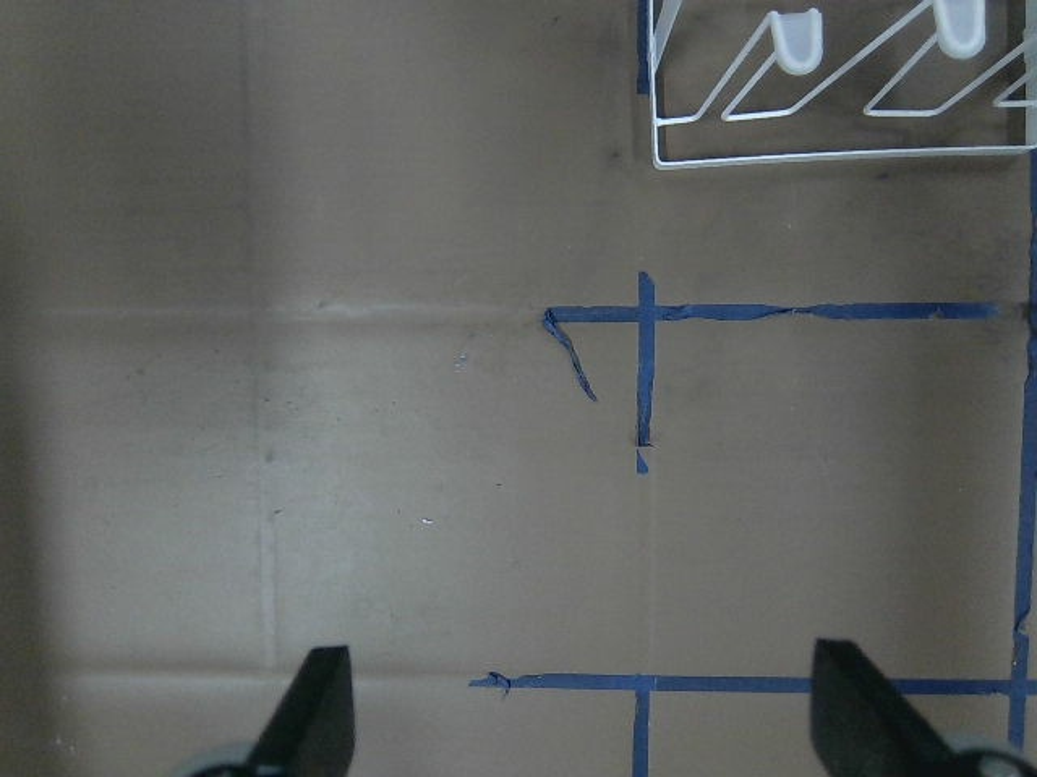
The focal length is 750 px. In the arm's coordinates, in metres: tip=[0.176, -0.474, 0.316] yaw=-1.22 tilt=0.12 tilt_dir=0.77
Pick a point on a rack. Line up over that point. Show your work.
Rack: at (825, 154)
Going straight down, the gripper lands at: (568, 478)
Error right in the picture ≈ 0.161 m
Error up in the picture ≈ 0.198 m
Picture right, in the arm's axes = (cos(yaw), sin(yaw)) = (cos(-1.22), sin(-1.22)) = (0.344, -0.939)
Picture up, in the arm's axes = (-sin(yaw), cos(yaw)) = (0.939, 0.344)
Move = error right * picture right + error up * picture up = 0.161 * (0.344, -0.939) + 0.198 * (0.939, 0.344) = (0.241, -0.083) m
Target = tip + move = (0.176, -0.474) + (0.241, -0.083) = (0.417, -0.557) m
Distance to move = sqrt(0.241^2 + (-0.083)^2) = 0.255 m
Lined up already (within 0.02 m)? 0.255 >= 0.02, so no
